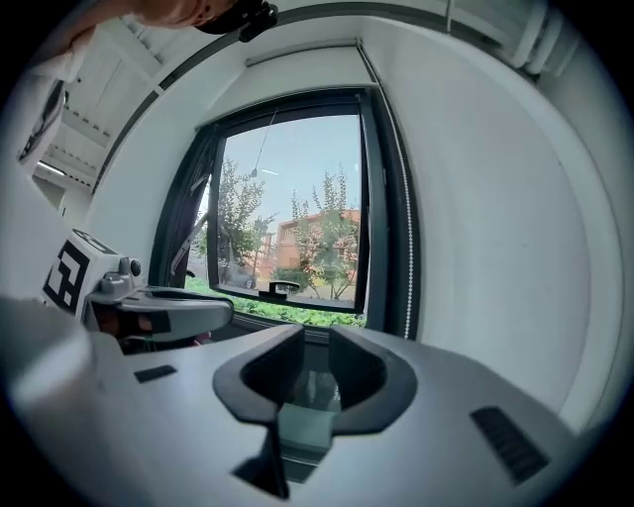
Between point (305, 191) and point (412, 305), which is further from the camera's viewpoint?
point (305, 191)

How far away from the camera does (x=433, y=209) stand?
192mm

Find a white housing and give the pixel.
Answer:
(302, 50)

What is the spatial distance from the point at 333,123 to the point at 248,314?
0.711 metres

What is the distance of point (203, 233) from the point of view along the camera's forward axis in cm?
57.1

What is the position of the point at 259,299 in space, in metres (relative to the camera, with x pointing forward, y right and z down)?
(0.559, -0.232, 0.198)

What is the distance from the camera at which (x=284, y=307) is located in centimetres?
55.2

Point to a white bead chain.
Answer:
[409, 229]

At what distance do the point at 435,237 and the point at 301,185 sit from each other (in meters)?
0.456

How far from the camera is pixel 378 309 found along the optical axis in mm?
257

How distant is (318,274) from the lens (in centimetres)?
51.7

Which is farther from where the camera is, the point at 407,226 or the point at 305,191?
the point at 305,191

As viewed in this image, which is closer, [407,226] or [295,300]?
[407,226]

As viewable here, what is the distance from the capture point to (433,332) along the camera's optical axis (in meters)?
0.164

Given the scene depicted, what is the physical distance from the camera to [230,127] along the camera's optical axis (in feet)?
1.653

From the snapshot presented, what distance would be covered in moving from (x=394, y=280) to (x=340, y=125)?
591 mm

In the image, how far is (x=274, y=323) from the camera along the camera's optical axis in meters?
0.299

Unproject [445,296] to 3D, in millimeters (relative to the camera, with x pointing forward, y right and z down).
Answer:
(153, 164, 60)

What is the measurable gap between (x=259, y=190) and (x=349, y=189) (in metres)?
0.348
